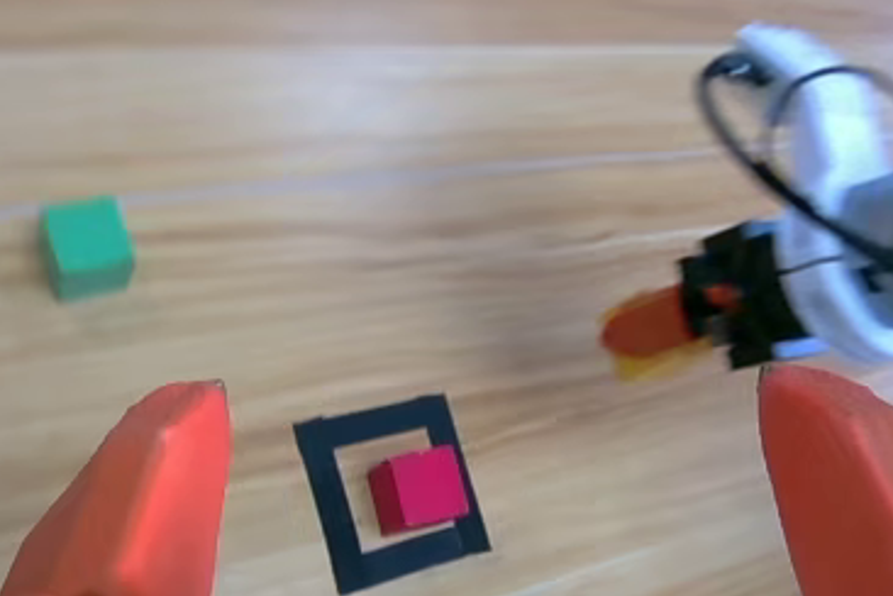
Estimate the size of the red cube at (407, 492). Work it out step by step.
Real span ≈ 5.2 cm
Edge pixels: (374, 500), (462, 480)
Span in the image = √((462 - 374)² + (500 - 480)²) = 90 px
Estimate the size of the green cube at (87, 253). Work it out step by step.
Real span ≈ 5.3 cm
Edge pixels: (77, 200), (95, 296)
Span in the image = √((95 - 77)² + (296 - 200)²) = 98 px
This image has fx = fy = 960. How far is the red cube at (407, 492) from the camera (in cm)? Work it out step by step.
Distance = focal length × real span / span in the image = 960 × 5.2 / 90 = 55.5 cm
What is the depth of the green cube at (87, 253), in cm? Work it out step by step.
Distance = focal length × real span / span in the image = 960 × 5.3 / 98 = 51.9 cm
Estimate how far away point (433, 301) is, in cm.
62.9
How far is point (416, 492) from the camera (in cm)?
54.1
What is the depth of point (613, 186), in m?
0.726
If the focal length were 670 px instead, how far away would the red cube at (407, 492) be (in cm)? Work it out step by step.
Distance = focal length × real span / span in the image = 670 × 5.2 / 90 = 38.7 cm
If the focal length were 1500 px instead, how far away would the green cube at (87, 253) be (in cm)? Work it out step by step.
Distance = focal length × real span / span in the image = 1500 × 5.3 / 98 = 81.1 cm
